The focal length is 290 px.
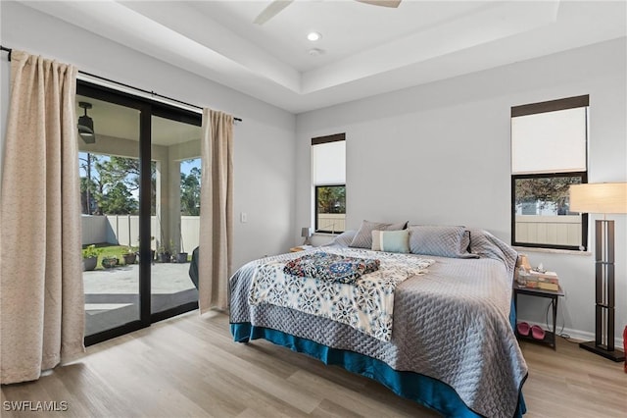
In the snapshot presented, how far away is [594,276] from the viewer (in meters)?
2.68

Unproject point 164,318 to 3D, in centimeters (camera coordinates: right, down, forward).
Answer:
(-157, 115, 310)

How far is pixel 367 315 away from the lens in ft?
5.96

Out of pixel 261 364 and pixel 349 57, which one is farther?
pixel 349 57

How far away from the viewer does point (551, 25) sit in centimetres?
239

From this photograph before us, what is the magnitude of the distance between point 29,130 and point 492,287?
330 cm

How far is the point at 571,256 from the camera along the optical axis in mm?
2775

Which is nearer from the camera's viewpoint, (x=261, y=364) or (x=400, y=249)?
(x=261, y=364)

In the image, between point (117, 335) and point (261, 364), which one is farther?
point (117, 335)

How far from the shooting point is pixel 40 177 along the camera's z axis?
2.10 m

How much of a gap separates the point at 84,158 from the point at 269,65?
206 cm

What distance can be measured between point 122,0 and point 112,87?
2.47 ft

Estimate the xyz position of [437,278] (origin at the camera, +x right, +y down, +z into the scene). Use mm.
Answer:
(847, 472, 2014)

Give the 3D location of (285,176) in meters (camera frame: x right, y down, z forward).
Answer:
(-0.43, -0.50, 4.51)

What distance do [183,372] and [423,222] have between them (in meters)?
2.84

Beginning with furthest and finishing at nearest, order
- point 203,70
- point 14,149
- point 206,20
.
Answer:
point 203,70
point 206,20
point 14,149

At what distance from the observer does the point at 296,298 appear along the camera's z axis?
2133 millimetres

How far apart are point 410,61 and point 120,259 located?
346 centimetres

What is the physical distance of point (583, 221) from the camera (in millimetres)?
2752

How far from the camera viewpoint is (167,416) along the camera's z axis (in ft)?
5.53

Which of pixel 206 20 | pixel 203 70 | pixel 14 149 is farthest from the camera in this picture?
pixel 203 70

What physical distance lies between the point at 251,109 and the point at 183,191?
4.66 ft

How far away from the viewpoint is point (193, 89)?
10.7 feet
